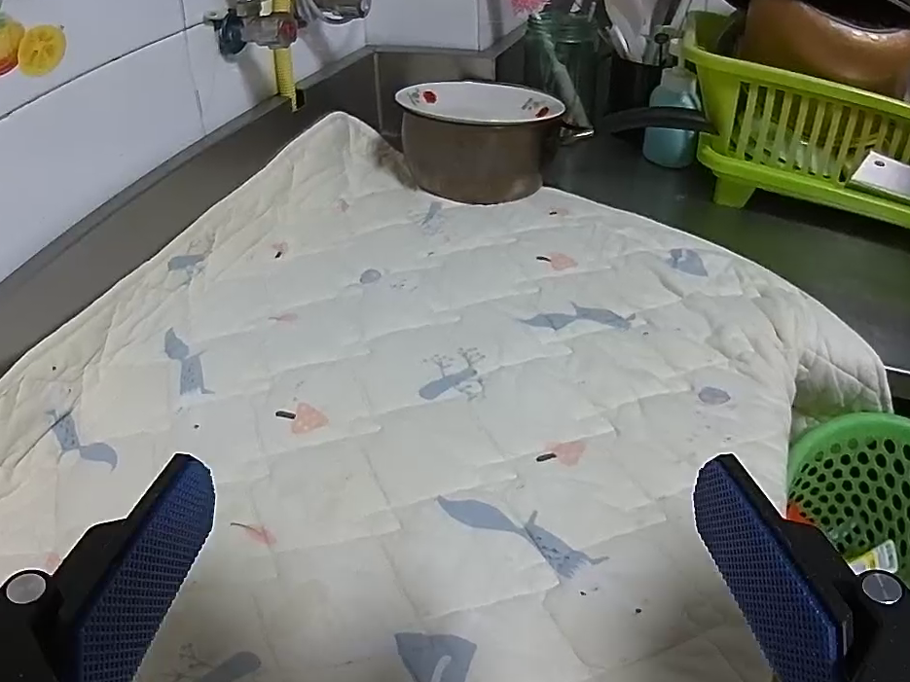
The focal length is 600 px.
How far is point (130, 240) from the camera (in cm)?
44.3
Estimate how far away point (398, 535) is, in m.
0.33
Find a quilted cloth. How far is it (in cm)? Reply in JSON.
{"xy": [456, 669], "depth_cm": 26.0}
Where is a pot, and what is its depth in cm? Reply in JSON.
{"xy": [478, 143], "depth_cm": 59.0}
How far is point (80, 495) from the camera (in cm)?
33.4
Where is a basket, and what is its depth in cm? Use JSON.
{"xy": [791, 134], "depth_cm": 55.7}
